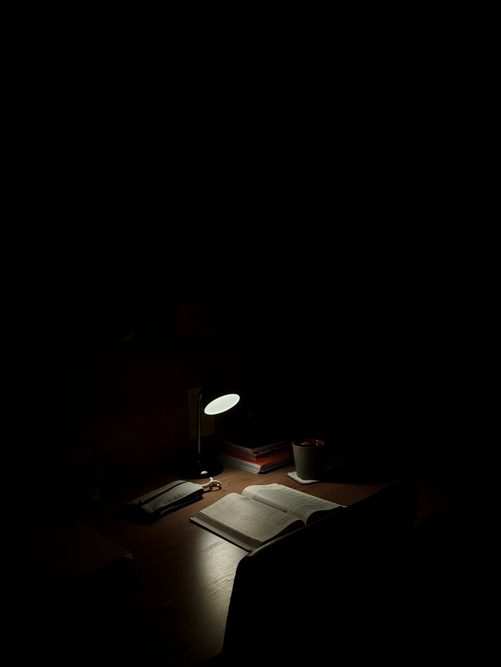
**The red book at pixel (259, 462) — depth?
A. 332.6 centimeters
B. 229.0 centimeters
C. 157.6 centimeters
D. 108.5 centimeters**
C

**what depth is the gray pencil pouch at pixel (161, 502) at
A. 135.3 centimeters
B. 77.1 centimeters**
A

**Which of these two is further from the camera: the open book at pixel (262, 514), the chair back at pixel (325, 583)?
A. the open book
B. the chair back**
A

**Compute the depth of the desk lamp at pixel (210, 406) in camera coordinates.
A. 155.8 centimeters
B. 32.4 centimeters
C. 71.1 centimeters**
A

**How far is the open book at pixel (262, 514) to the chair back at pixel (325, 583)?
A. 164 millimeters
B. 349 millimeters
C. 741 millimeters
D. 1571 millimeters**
B

